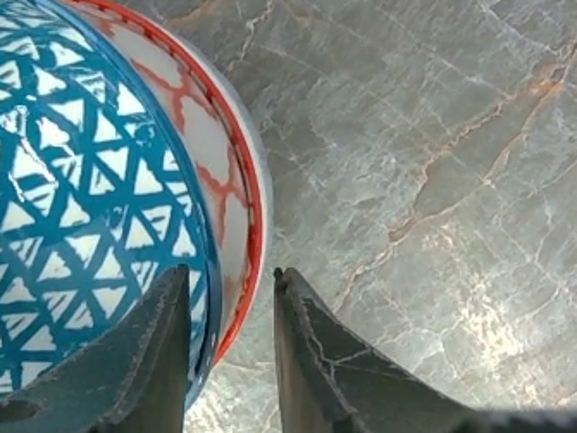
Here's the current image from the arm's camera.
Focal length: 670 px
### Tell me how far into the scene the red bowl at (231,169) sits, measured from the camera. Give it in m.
~0.158 meters

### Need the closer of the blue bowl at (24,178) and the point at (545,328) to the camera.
The blue bowl at (24,178)

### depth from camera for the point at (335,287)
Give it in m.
~0.241 meters

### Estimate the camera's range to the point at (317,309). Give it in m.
~0.118 meters

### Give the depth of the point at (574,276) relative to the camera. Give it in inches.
~9.1 inches

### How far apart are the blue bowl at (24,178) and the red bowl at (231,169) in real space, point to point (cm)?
~7.2 centimeters

